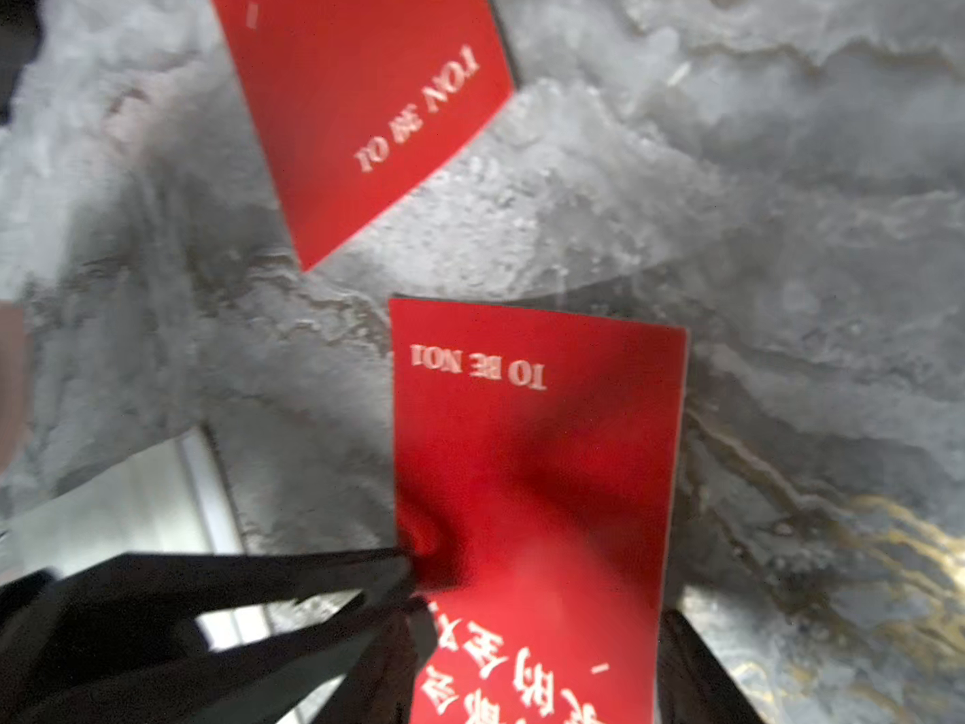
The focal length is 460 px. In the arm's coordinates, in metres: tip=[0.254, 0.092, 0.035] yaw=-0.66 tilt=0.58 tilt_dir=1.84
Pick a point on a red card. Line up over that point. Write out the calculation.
Red card: pixel (373, 69)
Spot straight below the gripper: (585, 581)
Offset right in the picture ≈ -0.066 m
Offset up in the picture ≈ 0.127 m
Picture right, in the arm's axes = (cos(yaw), sin(yaw)) = (cos(-0.66), sin(-0.66)) = (0.790, -0.613)
Picture up, in the arm's axes = (-sin(yaw), cos(yaw)) = (0.613, 0.790)
Move = offset right × picture right + offset up × picture up = -0.066 × (0.790, -0.613) + 0.127 × (0.613, 0.790) = (0.026, 0.141) m
New position = tip + move = (0.254, 0.092) + (0.026, 0.141) = (0.280, 0.233) m
Length of the move = √(0.026² + 0.141²) = 0.143 m
Lined up before moving (within 0.02 m)? 0.143 ≥ 0.02, so no
